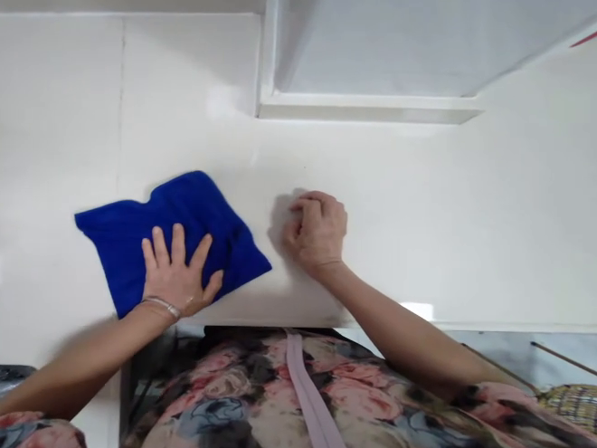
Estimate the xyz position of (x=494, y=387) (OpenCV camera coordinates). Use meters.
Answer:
(0.160, 0.183, 0.286)

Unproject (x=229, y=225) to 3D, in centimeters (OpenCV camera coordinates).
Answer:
(-9.6, 0.2, 41.1)

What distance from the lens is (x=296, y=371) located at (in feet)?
0.94

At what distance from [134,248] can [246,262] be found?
16.0 cm

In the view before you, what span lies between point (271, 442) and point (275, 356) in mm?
142

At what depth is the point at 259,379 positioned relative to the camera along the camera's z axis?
0.27 m

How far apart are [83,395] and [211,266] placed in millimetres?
240

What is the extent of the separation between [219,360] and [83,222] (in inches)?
11.84

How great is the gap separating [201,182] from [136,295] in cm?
23.1

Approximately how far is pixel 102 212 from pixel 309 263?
0.30 metres

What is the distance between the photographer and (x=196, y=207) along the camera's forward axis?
15.82 inches

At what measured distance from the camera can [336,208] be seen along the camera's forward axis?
422 millimetres

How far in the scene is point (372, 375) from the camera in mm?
268

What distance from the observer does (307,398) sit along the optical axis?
226 millimetres

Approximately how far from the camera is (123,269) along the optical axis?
1.168ft

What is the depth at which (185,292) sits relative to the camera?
14.27 inches

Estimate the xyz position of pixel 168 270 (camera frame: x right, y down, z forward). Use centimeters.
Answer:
(-17.4, 8.3, 36.9)

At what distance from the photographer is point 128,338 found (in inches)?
11.77
